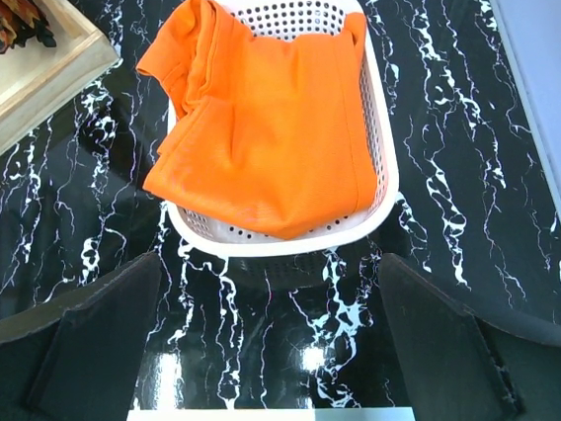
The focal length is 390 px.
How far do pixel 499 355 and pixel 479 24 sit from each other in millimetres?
614

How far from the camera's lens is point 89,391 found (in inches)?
3.65

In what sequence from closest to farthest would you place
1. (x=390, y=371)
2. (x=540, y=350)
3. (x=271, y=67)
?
(x=540, y=350), (x=390, y=371), (x=271, y=67)

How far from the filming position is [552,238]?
432 millimetres

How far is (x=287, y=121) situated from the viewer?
0.471 meters

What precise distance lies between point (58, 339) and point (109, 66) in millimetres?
623

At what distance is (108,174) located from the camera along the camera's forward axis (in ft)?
1.741

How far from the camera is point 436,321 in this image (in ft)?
0.324

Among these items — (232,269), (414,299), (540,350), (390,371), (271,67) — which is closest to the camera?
(540,350)

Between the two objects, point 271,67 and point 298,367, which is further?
point 271,67

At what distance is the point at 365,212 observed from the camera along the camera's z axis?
1.487 ft

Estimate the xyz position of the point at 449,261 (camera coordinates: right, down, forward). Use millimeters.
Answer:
(189, 57, 435)

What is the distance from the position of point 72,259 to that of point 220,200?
0.242m

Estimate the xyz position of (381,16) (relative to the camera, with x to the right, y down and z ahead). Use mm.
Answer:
(151, -291, 579)

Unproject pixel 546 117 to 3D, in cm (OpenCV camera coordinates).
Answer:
(32.5, -11.4, 47.4)

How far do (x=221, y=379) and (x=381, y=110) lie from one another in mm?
338

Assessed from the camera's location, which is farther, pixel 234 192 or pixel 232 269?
pixel 232 269

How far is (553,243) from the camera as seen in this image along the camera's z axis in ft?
1.411

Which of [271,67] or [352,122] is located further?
[271,67]

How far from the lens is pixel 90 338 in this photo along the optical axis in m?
0.093

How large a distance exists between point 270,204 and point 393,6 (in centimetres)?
39.4

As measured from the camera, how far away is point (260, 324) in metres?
0.433

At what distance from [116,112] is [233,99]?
0.678 feet
